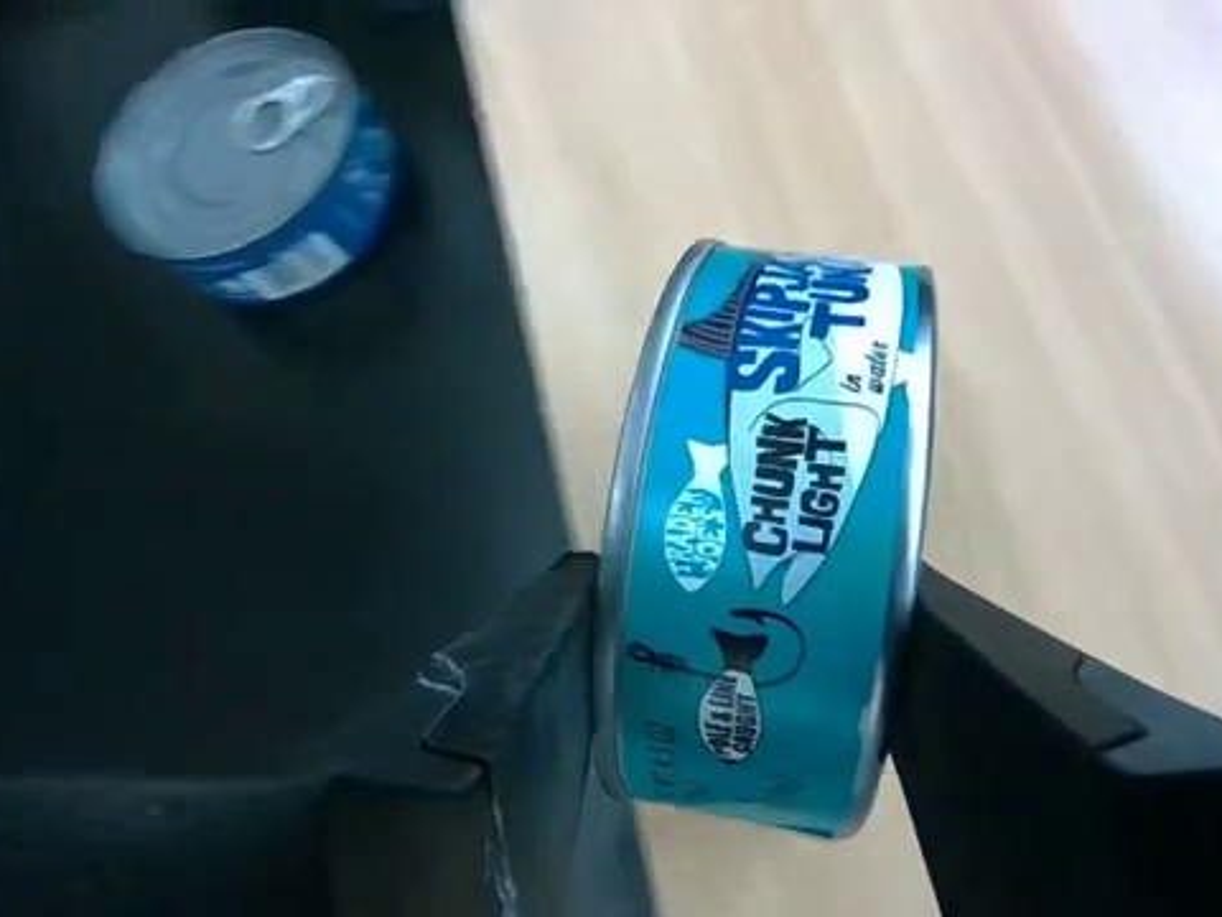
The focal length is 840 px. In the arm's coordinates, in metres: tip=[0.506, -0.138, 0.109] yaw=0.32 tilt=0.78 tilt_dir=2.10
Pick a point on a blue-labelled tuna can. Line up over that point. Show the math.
Blue-labelled tuna can: pixel (749, 533)
Where the gripper would land: (750, 594)
Offset right in the image ≈ 0.003 m
Offset up in the image ≈ 0.001 m
Image right, in the arm's axes = (cos(yaw), sin(yaw)) = (cos(0.32), sin(0.32)) = (0.949, 0.315)
Image up, in the arm's axes = (-sin(yaw), cos(yaw)) = (-0.315, 0.949)
Move = offset right × image right + offset up × image up = 0.003 × (0.949, 0.315) + 0.001 × (-0.315, 0.949) = (0.003, 0.002) m
Target = tip + move = (0.506, -0.138) + (0.003, 0.002) = (0.509, -0.136) m
Distance to move = √(0.003² + 0.002²) = 0.004 m
Lined up before the move (within 0.02 m)? 0.004 < 0.02, so yes
